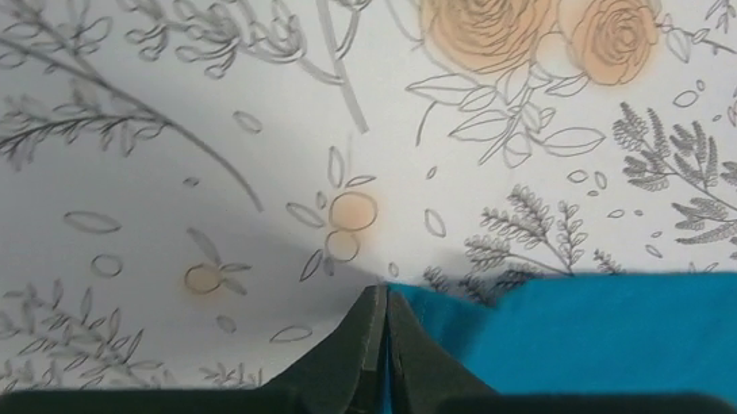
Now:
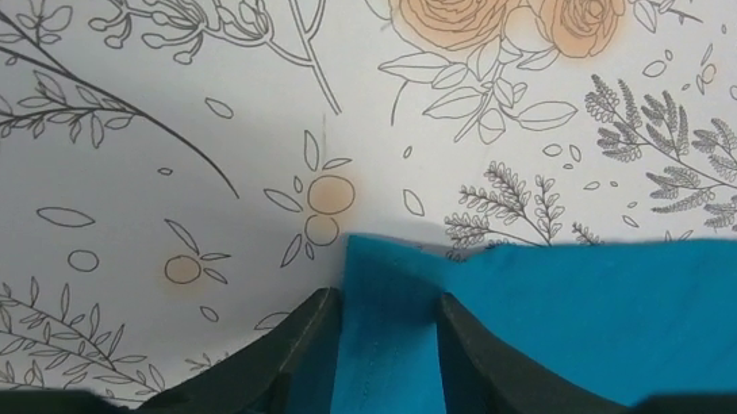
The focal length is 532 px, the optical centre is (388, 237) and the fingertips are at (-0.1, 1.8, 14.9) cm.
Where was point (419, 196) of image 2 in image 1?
[441, 217]
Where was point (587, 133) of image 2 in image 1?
[614, 160]
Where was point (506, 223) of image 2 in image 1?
[527, 248]
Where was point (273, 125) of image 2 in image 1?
[300, 140]
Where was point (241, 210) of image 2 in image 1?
[263, 223]
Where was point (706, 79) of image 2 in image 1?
out of view
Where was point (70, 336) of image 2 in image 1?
[90, 339]
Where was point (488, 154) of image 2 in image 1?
[513, 178]
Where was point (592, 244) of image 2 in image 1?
[614, 272]
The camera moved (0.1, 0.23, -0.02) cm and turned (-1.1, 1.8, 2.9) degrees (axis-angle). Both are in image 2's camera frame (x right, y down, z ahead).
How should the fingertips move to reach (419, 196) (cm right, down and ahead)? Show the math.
Same point in image 1: (441, 217)
Lens distortion: small
Corrected for the turn = (441, 217) rotated by (1.1, -1.8, -2.9) degrees = (423, 205)
Shift in y = 205 − 196 = 9 px, too small to triangulate
Depth ≈ 15.1 cm
Right of the camera = (x − centre x) × depth / focal length = (419 − 388) × 15.1 / 532 = 0.9 cm
Down from the camera = (y − centre y) × depth / focal length = (196 − 237) × 15.1 / 532 = -1.2 cm
Offset = (right, down, depth) − fingertips = (0.9, -1.2, 15.1) − (-0.1, 1.8, 14.9) = (1.0, -3.0, 0.2) cm
Would the fingertips close on that exact spot? no
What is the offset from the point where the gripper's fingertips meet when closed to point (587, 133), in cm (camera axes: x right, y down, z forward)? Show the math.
Same point in image 1: (614, 160)
Lens distortion: small
Corrected for the turn = (614, 160) rotated by (1.1, -1.8, -2.9) degrees = (591, 140)
Shift in y = 140 − 133 = 7 px, too small to triangulate
Depth ≈ 16.3 cm
Right of the camera = (x − centre x) × depth / focal length = (587 − 388) × 16.3 / 532 = 6.1 cm
Down from the camera = (y − centre y) × depth / focal length = (133 − 237) × 16.3 / 532 = -3.2 cm
Offset = (right, down, depth) − fingertips = (6.1, -3.2, 16.3) − (-0.1, 1.8, 14.9) = (6.2, -5.0, 1.4) cm
Would the fingertips close on that exact spot? no
